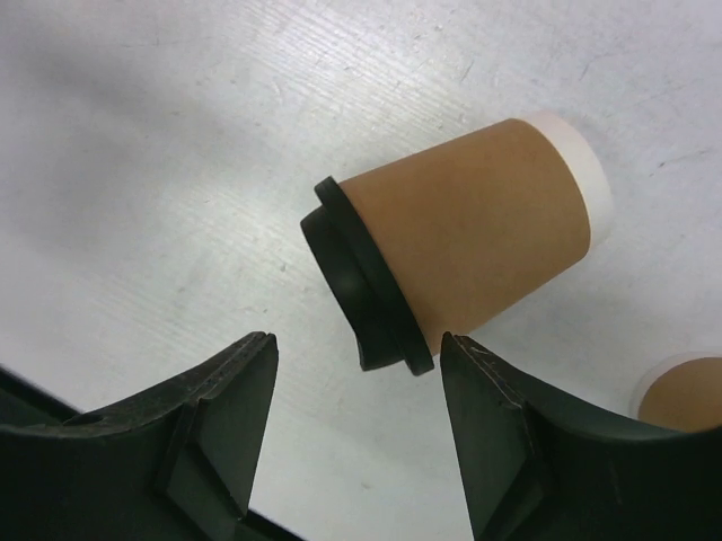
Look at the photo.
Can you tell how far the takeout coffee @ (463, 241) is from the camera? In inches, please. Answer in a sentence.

In camera coordinates, the takeout coffee @ (463, 241) has a depth of 5.9in.

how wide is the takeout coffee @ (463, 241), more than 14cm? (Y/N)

N

